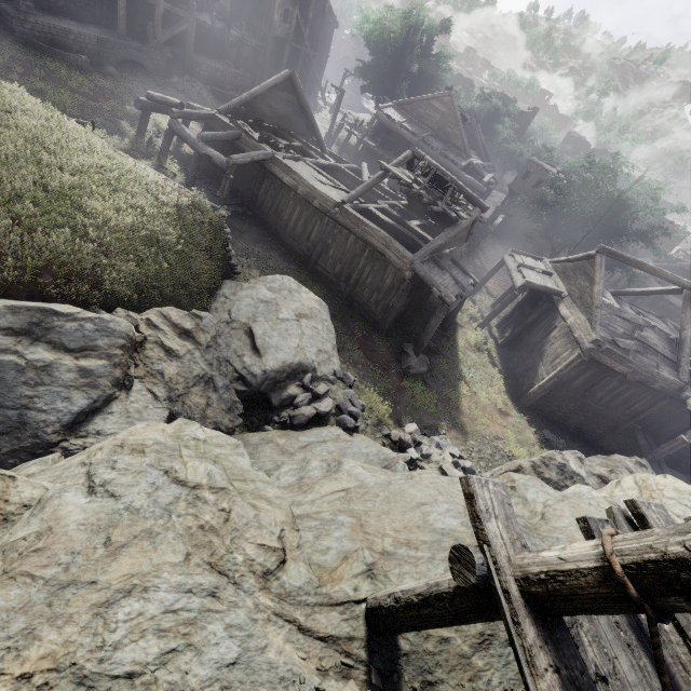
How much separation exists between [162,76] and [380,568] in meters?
32.0

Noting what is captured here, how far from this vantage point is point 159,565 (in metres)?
4.03

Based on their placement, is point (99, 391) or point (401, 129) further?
point (401, 129)

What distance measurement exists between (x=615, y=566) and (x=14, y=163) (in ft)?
42.3

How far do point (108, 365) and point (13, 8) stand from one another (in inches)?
954

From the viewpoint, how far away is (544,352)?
1844 centimetres

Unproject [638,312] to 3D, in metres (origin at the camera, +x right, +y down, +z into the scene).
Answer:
(18.84, -2.12, 22.20)

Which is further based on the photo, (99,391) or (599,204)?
(599,204)

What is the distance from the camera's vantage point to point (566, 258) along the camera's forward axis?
20.3 metres

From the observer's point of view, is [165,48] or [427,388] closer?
[427,388]

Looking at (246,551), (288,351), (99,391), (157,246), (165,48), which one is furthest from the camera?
(165,48)

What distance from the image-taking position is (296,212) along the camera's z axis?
57.3 feet

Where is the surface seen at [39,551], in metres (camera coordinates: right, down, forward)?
(-3.32, 2.23, 3.75)

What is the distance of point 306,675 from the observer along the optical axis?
3.84 metres

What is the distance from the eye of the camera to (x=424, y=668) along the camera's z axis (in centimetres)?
431

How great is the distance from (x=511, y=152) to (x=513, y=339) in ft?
215

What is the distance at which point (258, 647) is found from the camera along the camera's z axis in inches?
152

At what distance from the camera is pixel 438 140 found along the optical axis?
30.2 meters

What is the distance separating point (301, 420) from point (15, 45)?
24692 mm

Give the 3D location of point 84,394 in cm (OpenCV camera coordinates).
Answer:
(-518, 98, 686)

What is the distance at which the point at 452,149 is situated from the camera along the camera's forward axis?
98.1 ft

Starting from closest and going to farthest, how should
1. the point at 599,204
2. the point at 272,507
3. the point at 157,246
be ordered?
the point at 272,507, the point at 157,246, the point at 599,204

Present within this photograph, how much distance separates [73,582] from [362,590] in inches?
132
